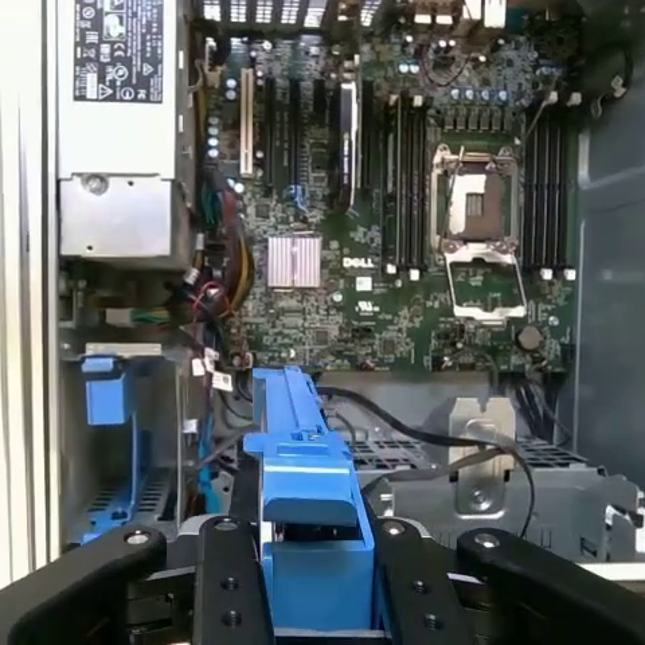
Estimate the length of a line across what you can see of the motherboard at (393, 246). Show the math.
Physical size ≈ 29.4 cm
Edge pixels: (389, 28), (396, 369)
Size in the image = √((396 − 389)² + (369 − 28)²) = 341 px
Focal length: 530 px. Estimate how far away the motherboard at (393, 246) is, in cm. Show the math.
Distance = focal length × physical size / size in the image = 530 × 29.4 / 341 = 45.7 cm
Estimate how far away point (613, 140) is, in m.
0.427
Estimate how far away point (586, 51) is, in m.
0.446
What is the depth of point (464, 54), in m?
0.454
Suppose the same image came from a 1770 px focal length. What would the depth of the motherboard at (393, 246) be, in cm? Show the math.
Distance = focal length × physical size / size in the image = 1770 × 29.4 / 341 = 152.6 cm
